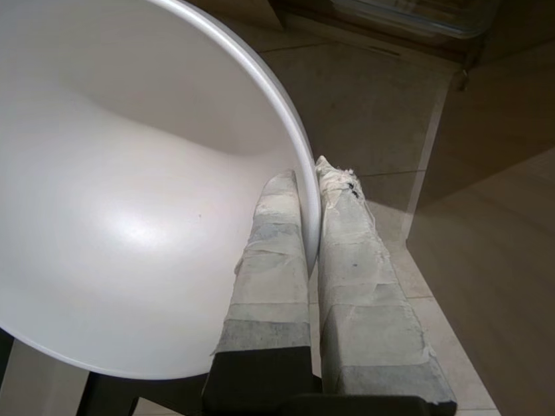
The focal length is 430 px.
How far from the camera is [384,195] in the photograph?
108.5 cm

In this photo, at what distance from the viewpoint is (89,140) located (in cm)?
16.1

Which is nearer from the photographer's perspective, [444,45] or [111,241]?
[111,241]

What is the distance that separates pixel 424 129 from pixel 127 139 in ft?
3.18

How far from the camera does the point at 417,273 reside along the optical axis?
107.1 centimetres

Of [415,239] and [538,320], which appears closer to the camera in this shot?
[538,320]

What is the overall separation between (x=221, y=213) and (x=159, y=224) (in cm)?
2.7

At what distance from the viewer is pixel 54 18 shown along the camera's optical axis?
0.379 feet

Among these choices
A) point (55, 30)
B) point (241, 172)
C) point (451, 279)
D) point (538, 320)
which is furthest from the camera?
point (451, 279)

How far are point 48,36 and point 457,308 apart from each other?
65.8 centimetres

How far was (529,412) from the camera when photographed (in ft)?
1.36

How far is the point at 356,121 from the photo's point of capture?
1.05 m

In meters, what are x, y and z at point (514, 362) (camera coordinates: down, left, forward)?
(0.165, -0.252, 0.458)

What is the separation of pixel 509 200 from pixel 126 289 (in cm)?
52.4

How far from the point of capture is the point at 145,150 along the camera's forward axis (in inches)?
6.60

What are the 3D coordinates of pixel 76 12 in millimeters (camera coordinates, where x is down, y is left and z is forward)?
(-53, 54, 114)

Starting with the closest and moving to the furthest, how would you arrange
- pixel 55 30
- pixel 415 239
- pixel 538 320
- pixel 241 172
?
pixel 55 30, pixel 241 172, pixel 538 320, pixel 415 239

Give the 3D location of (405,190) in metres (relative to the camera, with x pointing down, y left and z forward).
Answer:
(-0.043, -0.317, 1.071)

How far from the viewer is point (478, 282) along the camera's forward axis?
593 mm

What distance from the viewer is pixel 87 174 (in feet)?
0.54

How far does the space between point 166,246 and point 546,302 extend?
0.40m

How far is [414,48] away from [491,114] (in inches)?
9.31

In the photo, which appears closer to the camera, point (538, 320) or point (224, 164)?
point (224, 164)
